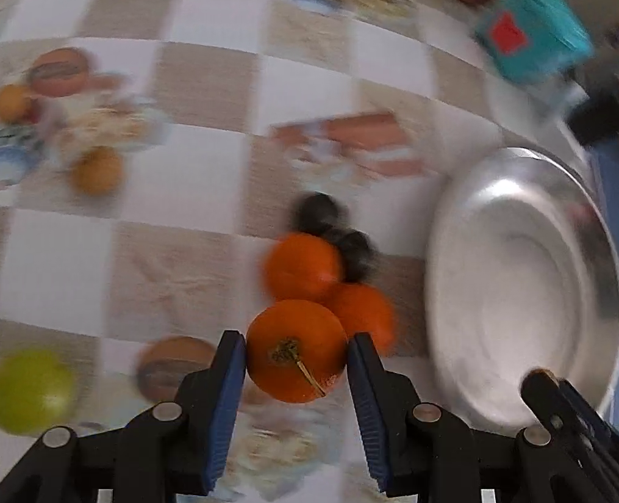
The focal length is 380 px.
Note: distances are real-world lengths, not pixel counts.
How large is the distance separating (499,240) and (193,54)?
25.0 cm

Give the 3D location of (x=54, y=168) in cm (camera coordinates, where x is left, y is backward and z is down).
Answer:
(14.4, -17.3, -4.7)

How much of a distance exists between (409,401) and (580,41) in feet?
1.163

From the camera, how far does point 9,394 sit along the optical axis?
11.7cm

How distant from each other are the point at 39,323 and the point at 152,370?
0.219 feet

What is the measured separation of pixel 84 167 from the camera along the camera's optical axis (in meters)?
0.160

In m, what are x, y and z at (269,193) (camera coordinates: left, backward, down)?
(0.023, -0.208, -0.032)

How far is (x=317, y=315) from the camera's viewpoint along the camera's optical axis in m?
0.123

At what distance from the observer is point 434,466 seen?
2.37 inches

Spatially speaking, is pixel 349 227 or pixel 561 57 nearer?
pixel 349 227

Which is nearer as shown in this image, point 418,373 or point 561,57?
point 418,373

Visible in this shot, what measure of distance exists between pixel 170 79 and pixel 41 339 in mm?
169

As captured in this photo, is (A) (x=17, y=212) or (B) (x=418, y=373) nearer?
(A) (x=17, y=212)

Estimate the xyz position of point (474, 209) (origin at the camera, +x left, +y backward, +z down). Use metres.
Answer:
(-0.117, -0.246, -0.029)

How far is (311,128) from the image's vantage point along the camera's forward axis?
224 mm

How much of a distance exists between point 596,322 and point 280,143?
31.2 cm

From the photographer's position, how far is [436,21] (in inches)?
11.41

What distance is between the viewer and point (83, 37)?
189mm

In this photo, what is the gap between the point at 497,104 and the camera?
11.39 inches

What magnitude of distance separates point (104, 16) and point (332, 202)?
0.207 metres

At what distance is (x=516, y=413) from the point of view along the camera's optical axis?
0.231 meters

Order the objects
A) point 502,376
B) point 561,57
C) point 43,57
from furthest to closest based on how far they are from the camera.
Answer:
point 561,57 > point 502,376 > point 43,57

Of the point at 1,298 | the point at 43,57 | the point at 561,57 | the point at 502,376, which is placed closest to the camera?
the point at 1,298
